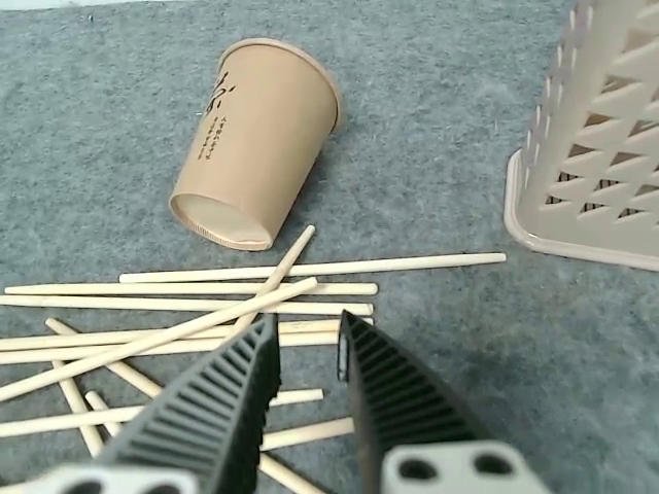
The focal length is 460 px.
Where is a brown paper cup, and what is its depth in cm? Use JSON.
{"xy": [271, 113], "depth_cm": 20.9}
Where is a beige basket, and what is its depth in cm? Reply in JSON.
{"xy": [582, 187], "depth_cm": 17.8}
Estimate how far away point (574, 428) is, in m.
0.179
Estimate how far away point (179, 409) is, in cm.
8.8
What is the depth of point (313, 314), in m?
0.211
